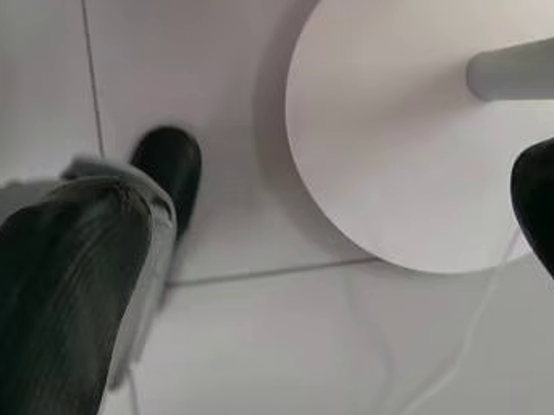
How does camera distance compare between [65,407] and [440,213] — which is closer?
[65,407]

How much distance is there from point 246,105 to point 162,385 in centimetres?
29.2

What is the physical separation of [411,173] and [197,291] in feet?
0.79

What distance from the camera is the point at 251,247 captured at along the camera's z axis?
0.66 metres

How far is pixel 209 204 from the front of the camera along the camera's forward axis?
0.65m

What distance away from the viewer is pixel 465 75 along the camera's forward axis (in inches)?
24.36

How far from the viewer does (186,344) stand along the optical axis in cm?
67.6

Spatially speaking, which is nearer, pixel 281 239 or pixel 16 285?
pixel 16 285

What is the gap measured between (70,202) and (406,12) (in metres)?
0.57

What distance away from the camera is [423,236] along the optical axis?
0.65 metres

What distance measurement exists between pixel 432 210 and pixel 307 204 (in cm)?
12.1

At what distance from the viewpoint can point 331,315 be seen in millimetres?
685

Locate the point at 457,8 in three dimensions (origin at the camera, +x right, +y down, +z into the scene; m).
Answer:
(0.174, -0.190, 0.609)

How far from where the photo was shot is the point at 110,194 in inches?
3.63

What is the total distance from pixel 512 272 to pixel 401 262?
0.13 m

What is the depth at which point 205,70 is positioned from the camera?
0.63 metres

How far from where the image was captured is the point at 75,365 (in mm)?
75

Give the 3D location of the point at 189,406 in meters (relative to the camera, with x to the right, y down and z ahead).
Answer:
(-0.087, 0.197, 0.685)

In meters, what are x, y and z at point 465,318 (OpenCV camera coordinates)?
(0.196, 0.113, 0.695)

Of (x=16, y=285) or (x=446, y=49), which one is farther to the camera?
(x=446, y=49)

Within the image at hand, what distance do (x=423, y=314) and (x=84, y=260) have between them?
64.6 cm
